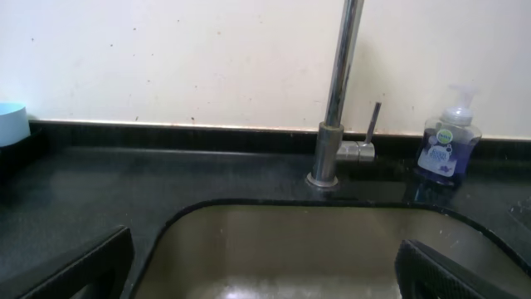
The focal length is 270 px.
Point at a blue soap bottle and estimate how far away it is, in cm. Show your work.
Location: (450, 139)
Edge pixels: (432, 179), (470, 88)
Size in pixels = sqrt((470 - 432)^2 + (179 - 88)^2) = 99 px
True size ≈ 16.9 cm
Distance = focal length * true size / size in pixels = 270 * 16.9 / 99 = 46.1 cm
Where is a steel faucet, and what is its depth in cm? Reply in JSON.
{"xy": [334, 149], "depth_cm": 42.7}
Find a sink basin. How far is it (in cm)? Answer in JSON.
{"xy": [236, 252], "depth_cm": 38.3}
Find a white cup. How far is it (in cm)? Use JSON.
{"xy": [13, 119], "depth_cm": 42.6}
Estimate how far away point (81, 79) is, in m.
0.49
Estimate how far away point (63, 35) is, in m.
0.46
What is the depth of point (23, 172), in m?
0.44
